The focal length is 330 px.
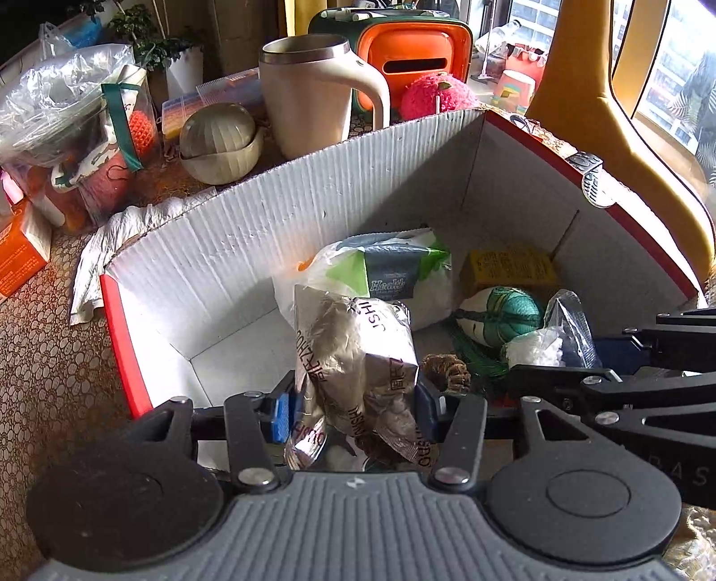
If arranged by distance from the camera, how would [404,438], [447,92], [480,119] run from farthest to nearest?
[447,92], [480,119], [404,438]

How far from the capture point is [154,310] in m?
0.162

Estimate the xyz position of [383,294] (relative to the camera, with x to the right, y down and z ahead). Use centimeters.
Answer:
(1.8, -0.2, 21.0)

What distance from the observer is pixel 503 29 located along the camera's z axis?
164.0cm

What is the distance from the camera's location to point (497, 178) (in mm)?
241

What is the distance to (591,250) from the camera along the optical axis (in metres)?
0.197

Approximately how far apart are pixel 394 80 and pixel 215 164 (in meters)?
0.236

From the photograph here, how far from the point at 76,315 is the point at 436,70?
50.7cm

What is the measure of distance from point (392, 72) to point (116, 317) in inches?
15.39

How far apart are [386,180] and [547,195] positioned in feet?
0.394

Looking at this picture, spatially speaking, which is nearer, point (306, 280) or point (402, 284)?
point (306, 280)

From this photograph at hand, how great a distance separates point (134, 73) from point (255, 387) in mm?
339

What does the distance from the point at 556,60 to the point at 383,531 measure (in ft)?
2.976

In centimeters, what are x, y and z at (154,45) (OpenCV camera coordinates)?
(-83.9, -105.9, 91.3)

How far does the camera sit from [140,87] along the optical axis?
0.263 metres

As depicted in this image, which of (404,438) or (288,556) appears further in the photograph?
(404,438)

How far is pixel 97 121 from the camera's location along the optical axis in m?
0.235

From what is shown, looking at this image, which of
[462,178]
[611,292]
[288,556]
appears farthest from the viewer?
[462,178]

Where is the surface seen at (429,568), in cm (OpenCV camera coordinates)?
(1.1, 4.1, 3.7)

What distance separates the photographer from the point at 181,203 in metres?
0.311

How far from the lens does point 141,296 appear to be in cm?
15.1

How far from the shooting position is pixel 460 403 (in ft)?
0.300

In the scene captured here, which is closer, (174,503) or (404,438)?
(174,503)
